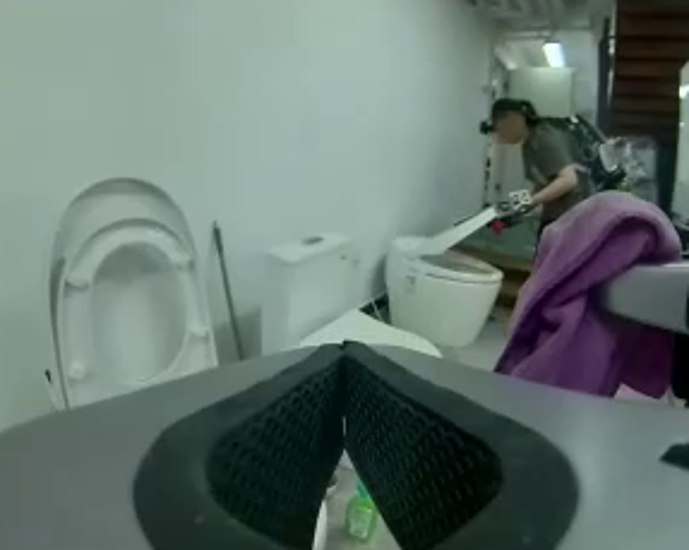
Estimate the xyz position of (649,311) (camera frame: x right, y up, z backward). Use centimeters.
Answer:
(14.2, -2.6, -15.0)

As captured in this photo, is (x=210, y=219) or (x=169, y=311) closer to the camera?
(x=169, y=311)

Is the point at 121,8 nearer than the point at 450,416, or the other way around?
the point at 450,416

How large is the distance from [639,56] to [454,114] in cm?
232.5

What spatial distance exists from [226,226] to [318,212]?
1.866 feet

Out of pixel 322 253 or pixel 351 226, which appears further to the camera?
pixel 351 226

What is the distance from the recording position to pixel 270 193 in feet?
5.07

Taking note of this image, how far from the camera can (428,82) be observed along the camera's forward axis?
250.0 cm

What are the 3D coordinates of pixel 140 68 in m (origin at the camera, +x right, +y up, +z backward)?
(-0.661, 0.621, -0.926)

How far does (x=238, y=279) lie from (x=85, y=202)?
0.86 m

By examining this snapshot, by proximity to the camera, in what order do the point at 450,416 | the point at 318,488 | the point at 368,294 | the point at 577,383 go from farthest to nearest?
the point at 368,294 → the point at 577,383 → the point at 318,488 → the point at 450,416

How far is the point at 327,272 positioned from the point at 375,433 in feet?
4.38

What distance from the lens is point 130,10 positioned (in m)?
0.82

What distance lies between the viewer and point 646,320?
0.499 ft

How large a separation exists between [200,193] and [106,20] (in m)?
0.68

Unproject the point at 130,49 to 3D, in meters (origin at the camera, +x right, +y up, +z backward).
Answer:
(-0.681, 0.666, -0.876)

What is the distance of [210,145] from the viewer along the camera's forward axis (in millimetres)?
1234

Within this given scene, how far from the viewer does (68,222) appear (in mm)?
688

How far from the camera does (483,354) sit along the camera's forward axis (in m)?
2.23

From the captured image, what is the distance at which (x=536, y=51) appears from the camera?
13.151 ft

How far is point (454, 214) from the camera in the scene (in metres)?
3.59

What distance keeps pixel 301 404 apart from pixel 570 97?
219.16 inches

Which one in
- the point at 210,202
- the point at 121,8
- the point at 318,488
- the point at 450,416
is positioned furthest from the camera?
the point at 210,202
